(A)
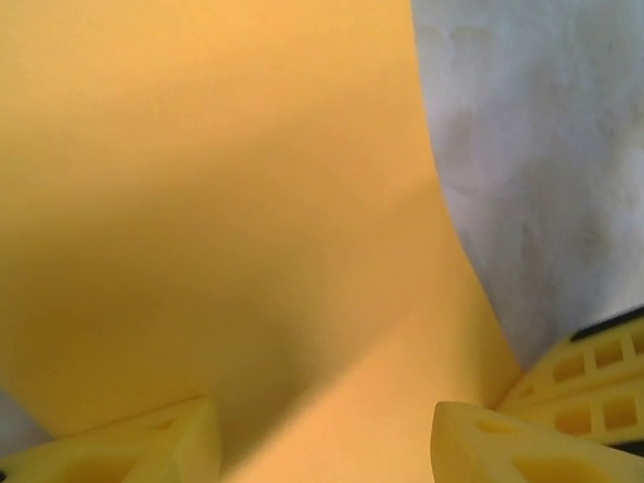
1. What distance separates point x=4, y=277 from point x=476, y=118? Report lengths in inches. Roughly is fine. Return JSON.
{"answer_in": 5}
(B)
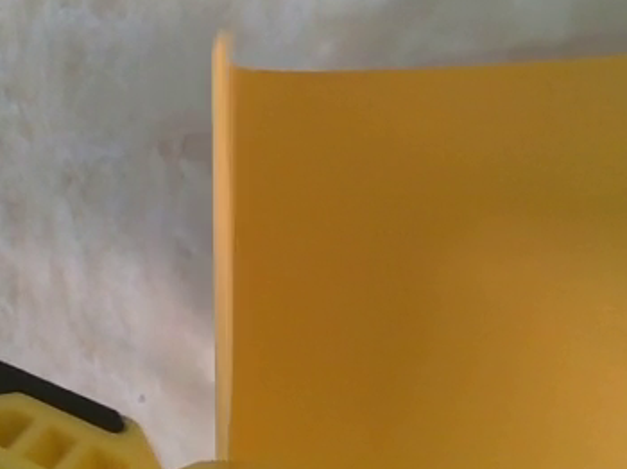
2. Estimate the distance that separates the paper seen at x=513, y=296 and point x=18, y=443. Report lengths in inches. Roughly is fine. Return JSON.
{"answer_in": 4}
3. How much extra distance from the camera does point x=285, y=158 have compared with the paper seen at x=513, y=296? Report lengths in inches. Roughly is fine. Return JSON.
{"answer_in": 1}
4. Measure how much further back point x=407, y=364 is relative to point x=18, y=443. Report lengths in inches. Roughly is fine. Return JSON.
{"answer_in": 1}
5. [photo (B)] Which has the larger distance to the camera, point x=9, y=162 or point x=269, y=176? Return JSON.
{"answer": "point x=9, y=162"}
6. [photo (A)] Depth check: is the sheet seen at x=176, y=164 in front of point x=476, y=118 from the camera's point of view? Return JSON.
{"answer": true}
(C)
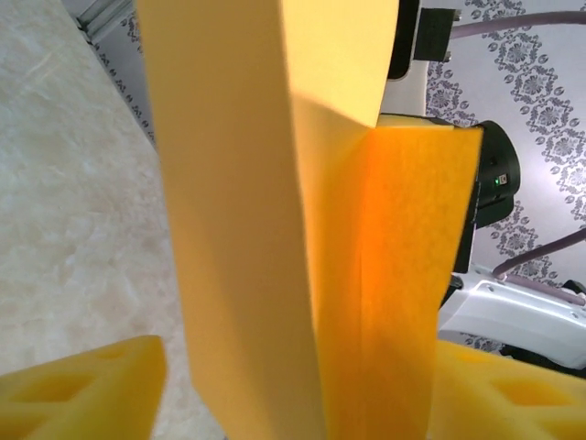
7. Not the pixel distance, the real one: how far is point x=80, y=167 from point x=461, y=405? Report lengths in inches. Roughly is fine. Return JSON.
{"answer_in": 20}
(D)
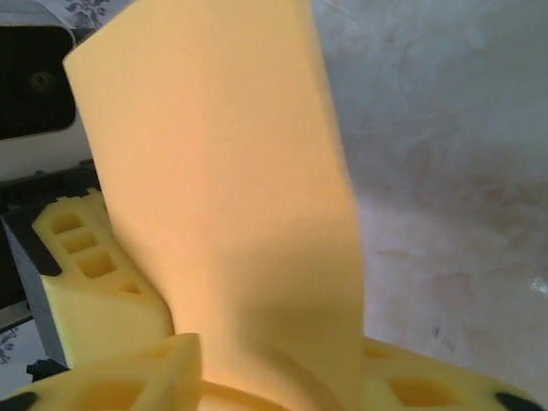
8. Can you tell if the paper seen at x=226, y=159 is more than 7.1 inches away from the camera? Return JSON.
{"answer": false}
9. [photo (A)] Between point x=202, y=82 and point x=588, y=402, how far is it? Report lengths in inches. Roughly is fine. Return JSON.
{"answer_in": 5}
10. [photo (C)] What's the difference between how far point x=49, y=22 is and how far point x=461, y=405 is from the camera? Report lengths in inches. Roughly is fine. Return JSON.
{"answer_in": 19}
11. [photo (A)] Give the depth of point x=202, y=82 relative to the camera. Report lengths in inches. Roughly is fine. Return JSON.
{"answer_in": 4}
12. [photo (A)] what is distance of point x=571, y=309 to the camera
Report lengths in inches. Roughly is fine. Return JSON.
{"answer_in": 7}
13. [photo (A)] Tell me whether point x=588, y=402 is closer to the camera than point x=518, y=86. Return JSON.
{"answer": true}
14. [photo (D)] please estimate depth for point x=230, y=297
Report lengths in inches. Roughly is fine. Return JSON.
{"answer_in": 3}
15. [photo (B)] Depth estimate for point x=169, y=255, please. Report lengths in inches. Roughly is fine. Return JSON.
{"answer_in": 10}
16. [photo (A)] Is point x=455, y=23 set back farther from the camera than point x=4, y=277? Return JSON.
{"answer": true}
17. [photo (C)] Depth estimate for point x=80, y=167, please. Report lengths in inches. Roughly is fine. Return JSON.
{"answer_in": 18}
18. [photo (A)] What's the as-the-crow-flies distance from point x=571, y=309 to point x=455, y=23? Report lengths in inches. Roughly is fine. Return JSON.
{"answer_in": 4}
